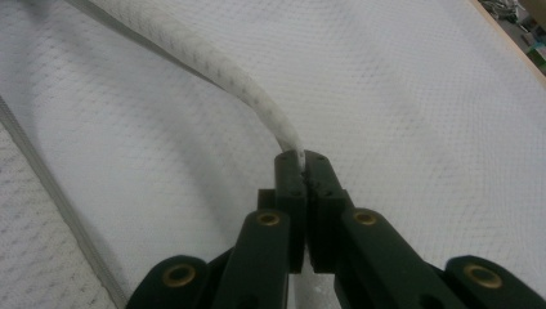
### In three-dimensional space, how far apart are the cloth at column 213, row 66 and the spot at column 475, row 177? Roughly is fine. Tell me briefly.
About 9 inches, straight-line.

### Estimate the distance between the camera and the cloth at column 213, row 66. Roughly is fine. Tell me briefly.
5 inches or so.

### Does the camera see the spot at column 475, row 177 from a shorter distance than the spot at column 111, row 83? Reply YES or NO.
NO

### Length of the straight line joining the spot at column 421, row 134 and the spot at column 453, row 108? Roughly is fine. Tell me briefly.
Approximately 2 inches.

